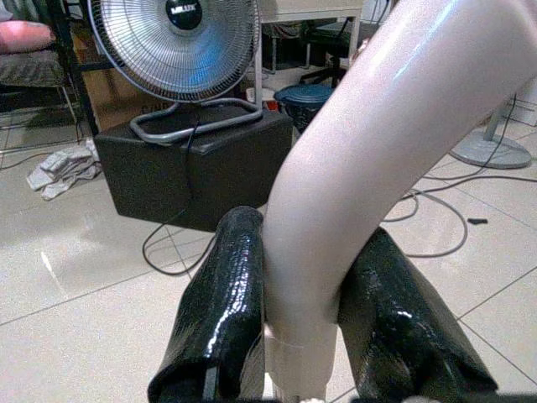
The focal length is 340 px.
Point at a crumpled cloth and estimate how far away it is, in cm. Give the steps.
Pixel: (60, 169)
Edges: (55, 152), (72, 184)
Size in pixels = √((72 - 55)² + (184 - 152)²) = 36 px
Physical size ≈ 13.6 cm
Depth = focal length × physical size / size in pixels = 340 × 13.6 / 36 = 128.4 cm
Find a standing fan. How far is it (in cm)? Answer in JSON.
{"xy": [174, 42], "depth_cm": 85.2}
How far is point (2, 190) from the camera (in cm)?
120.1
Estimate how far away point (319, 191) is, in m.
0.061
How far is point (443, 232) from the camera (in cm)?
103.3
